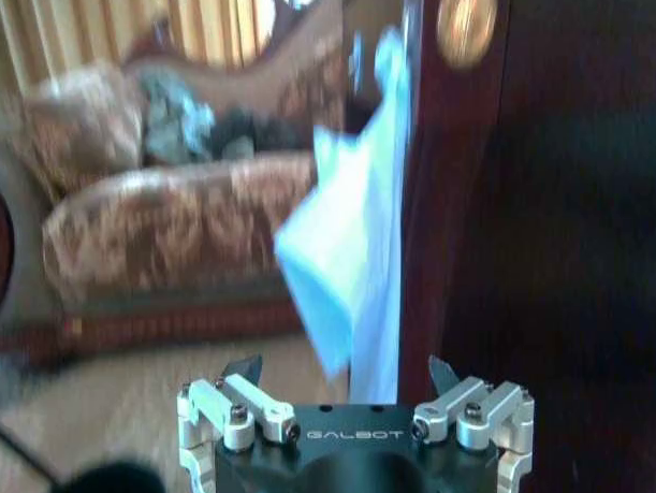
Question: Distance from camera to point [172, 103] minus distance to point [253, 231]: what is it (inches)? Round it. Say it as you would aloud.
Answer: Twenty-two inches

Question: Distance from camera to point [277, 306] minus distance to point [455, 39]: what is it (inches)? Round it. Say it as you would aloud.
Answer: Thirty-six inches

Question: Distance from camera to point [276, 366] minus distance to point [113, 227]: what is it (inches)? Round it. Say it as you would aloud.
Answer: Seven inches

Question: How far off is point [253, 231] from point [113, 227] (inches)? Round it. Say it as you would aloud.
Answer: Fifteen inches

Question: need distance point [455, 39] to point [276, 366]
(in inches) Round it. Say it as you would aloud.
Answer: Forty inches

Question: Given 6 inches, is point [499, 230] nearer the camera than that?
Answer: No

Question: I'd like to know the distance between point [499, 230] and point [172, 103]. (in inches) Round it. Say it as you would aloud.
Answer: Sixty-two inches

